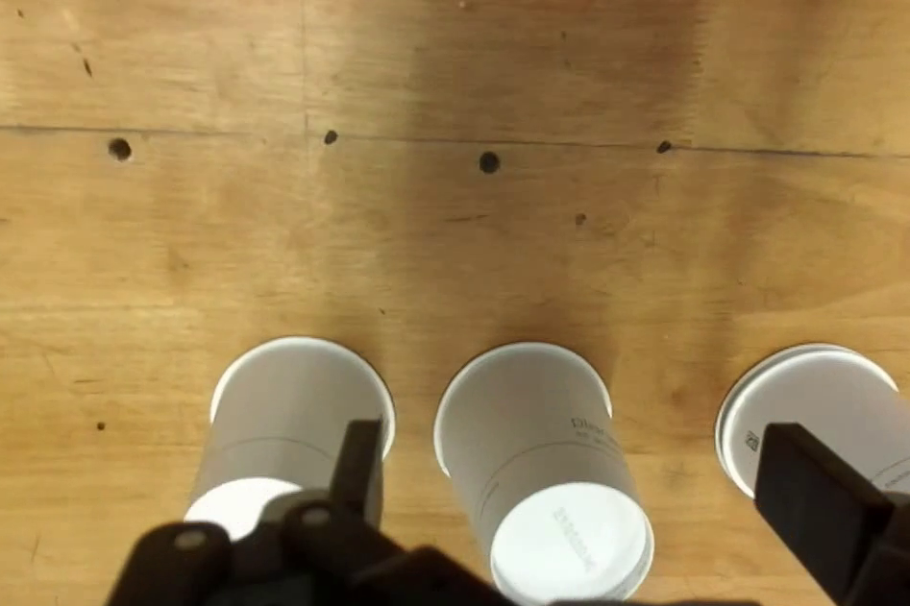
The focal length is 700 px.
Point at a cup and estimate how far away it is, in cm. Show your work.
Position in the image: (528, 449)
Endpoints: (461, 504), (622, 454)
Apparent size = sqrt((622 - 461)**2 + (504 - 454)**2) = 169 px
Real size ~ 6.7 cm
Distance from the camera = focal length * real size / apparent size = 700 * 6.7 / 169 = 27.8 cm
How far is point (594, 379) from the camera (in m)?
0.339
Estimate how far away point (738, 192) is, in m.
0.320
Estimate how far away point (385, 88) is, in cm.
29.8
